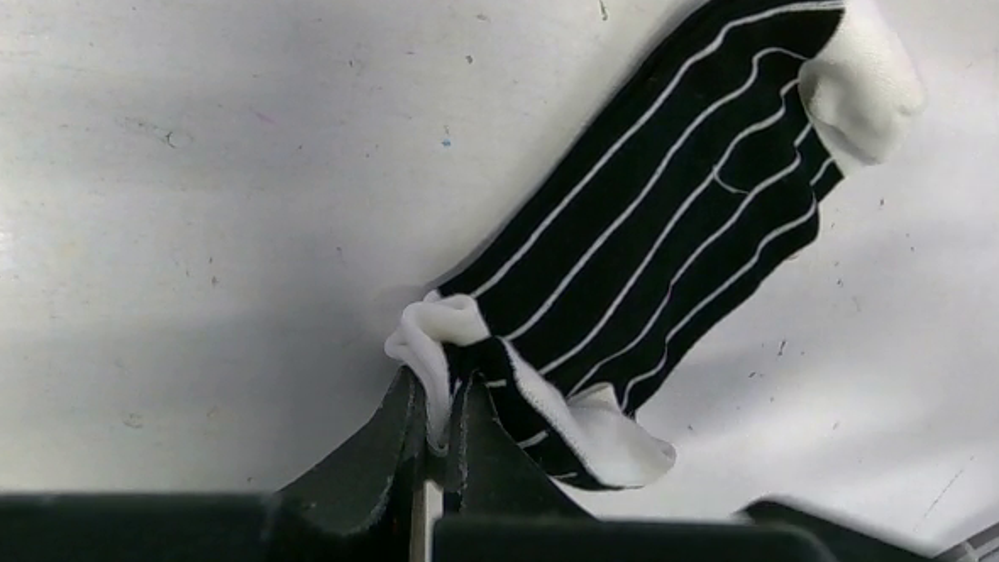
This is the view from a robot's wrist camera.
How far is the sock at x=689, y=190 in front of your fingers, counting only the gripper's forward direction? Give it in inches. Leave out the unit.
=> 2.1
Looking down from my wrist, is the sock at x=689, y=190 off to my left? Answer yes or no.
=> no
